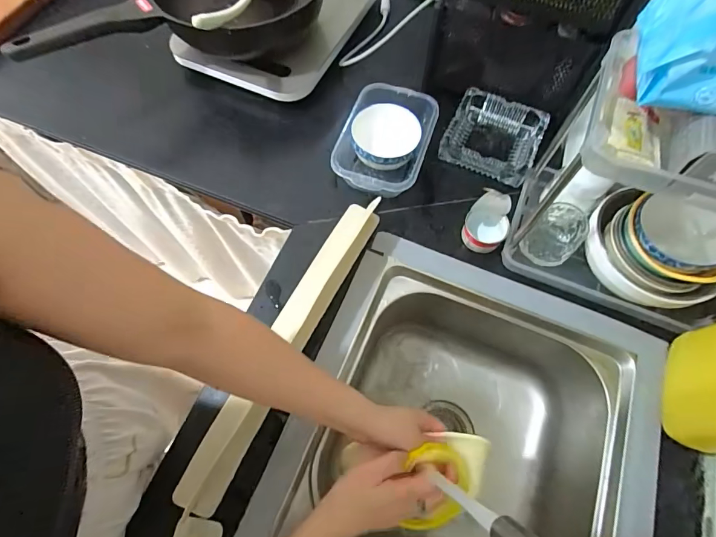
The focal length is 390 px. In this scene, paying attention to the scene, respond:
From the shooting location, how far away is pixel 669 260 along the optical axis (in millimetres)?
454

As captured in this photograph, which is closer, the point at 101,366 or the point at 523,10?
the point at 101,366

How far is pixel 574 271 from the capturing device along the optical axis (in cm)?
57.9

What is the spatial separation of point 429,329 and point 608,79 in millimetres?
444

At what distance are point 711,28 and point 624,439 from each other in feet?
1.511

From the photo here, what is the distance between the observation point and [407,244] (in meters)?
0.608

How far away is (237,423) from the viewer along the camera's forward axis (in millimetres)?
492

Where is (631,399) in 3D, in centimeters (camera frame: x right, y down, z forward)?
(36.3, 17.4, 51.9)

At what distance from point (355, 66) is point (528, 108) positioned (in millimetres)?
314

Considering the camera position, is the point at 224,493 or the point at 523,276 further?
the point at 523,276

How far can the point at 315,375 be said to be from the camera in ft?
1.316

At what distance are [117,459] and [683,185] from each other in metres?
0.601

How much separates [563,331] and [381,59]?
547 millimetres

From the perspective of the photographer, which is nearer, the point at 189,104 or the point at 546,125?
the point at 546,125

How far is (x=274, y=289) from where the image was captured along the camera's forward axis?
1.914ft

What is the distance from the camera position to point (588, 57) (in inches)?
22.20

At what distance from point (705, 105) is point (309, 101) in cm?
57.5

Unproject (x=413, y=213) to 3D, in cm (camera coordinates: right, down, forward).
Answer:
(9.0, -8.9, 63.4)

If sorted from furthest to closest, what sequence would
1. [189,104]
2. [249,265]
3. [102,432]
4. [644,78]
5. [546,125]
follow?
[249,265] > [189,104] > [546,125] > [102,432] > [644,78]

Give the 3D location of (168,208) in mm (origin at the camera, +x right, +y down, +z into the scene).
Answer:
(-416, -132, 856)

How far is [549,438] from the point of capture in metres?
0.625

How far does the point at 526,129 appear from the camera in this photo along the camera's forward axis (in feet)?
2.238

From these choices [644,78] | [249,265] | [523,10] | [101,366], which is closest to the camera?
[644,78]
